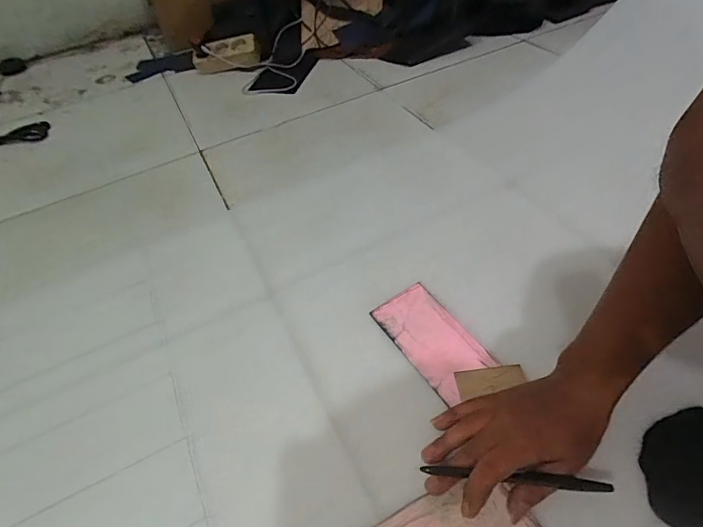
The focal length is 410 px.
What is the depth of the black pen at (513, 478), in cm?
34.4
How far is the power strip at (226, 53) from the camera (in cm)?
94.7
